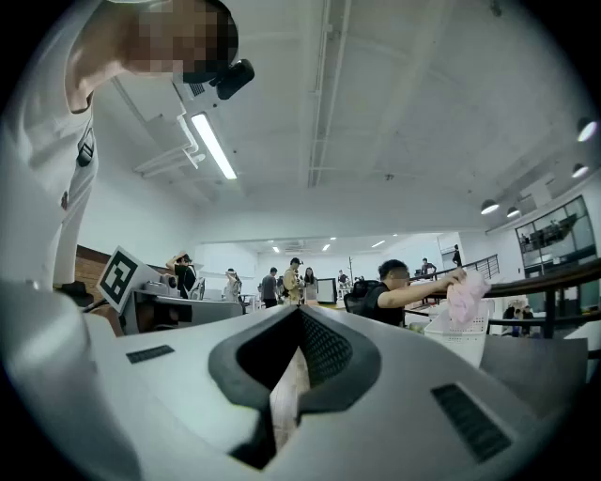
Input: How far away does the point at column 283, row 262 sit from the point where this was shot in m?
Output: 4.97 m
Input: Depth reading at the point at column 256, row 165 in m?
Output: 2.59 m
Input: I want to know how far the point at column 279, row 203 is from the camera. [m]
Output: 3.22 m
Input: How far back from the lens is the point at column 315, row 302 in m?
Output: 2.60 m
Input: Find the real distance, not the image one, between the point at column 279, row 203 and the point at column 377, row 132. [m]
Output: 2.48 m
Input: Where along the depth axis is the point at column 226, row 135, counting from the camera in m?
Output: 1.85 m
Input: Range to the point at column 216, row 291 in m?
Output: 3.20 m
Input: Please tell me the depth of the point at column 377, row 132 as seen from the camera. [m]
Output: 2.01 m
